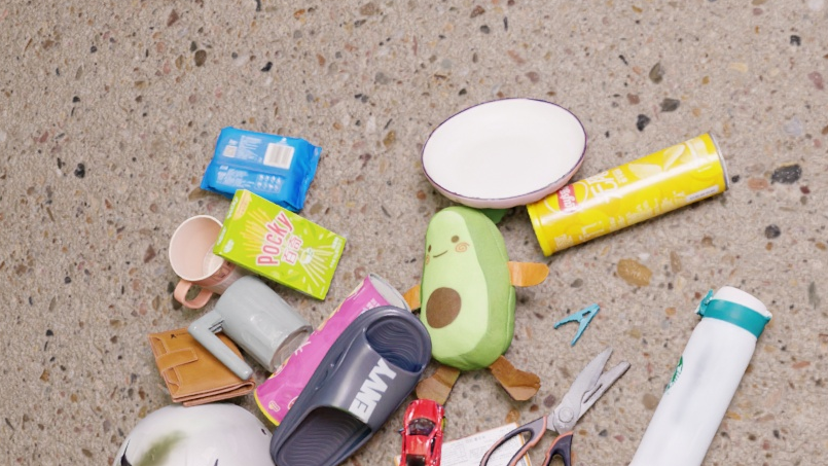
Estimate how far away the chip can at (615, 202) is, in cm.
107.1
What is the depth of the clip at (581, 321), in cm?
109.2
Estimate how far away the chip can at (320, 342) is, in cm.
113.6
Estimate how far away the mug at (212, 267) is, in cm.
121.5
